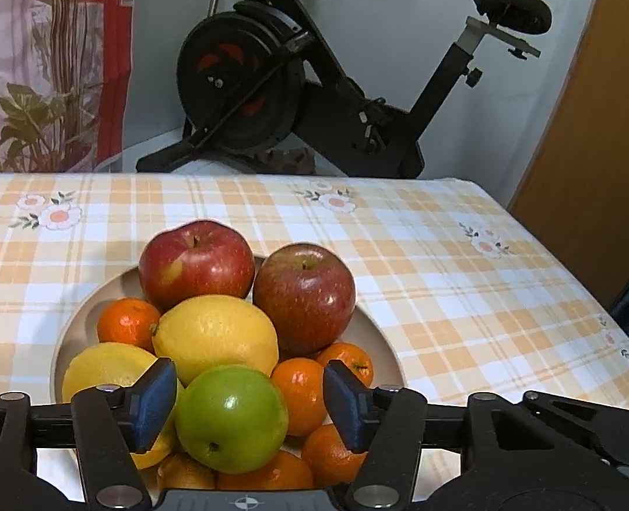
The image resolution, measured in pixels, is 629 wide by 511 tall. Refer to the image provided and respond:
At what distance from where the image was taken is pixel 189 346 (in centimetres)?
19.8

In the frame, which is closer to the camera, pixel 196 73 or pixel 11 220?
pixel 11 220

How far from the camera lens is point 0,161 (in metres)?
0.615

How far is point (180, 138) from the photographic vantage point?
5.102 feet

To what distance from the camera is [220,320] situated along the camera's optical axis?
0.207m

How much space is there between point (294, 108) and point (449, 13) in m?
0.584

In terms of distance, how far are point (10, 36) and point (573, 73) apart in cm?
96.7

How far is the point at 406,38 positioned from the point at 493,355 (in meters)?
1.208

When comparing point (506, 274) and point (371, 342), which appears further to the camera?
point (506, 274)

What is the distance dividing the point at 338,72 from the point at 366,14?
0.341 m

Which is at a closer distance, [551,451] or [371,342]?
[551,451]

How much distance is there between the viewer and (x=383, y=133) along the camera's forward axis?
1161 mm

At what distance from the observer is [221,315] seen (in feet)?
0.683

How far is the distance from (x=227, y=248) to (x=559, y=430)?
20.5cm

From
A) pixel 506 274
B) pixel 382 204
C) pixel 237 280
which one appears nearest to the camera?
pixel 237 280

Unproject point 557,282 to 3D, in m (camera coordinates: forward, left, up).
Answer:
(0.446, -0.282, -0.028)

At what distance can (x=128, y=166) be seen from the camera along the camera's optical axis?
130.9cm

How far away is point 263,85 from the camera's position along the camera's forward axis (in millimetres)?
1234

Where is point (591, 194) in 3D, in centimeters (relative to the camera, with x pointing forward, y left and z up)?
(70.3, -53.2, 11.6)

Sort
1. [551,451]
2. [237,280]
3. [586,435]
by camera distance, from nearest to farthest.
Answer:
[551,451]
[586,435]
[237,280]

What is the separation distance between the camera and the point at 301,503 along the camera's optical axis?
5.9cm

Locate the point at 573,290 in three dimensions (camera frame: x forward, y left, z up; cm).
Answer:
(44.3, -30.6, -3.8)

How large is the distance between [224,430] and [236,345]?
0.059 m
